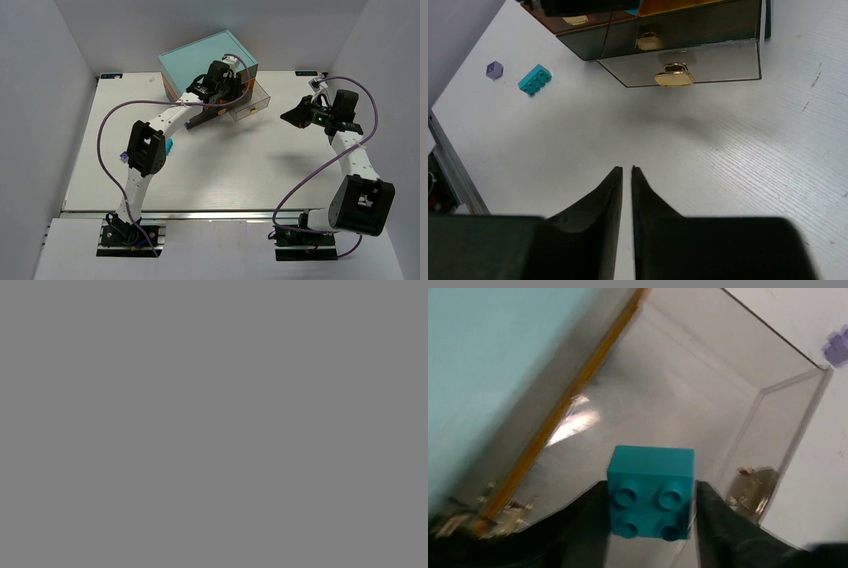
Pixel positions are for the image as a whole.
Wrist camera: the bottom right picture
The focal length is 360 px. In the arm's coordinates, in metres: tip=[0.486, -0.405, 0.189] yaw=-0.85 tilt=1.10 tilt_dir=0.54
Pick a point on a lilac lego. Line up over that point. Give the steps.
Lilac lego: pixel (845, 345)
Going straight down, the gripper lands at: (652, 488)
Gap right in the image ≈ 0.242 m
Gap up in the image ≈ 0.162 m
Image right, in the arm's axes = (cos(yaw), sin(yaw)) = (cos(-0.85), sin(-0.85)) = (0.660, -0.751)
Image up, in the arm's axes = (-sin(yaw), cos(yaw)) = (0.751, 0.660)
Move = gap right * image right + gap up * image up = 0.242 * (0.660, -0.751) + 0.162 * (0.751, 0.660) = (0.281, -0.075) m
Goal = tip + move = (0.486, -0.405) + (0.281, -0.075) = (0.767, -0.480) m
Length of the move = sqrt(0.281^2 + (-0.075)^2) = 0.291 m
Already lined up (within 0.02 m)? 0.291 >= 0.02, so no
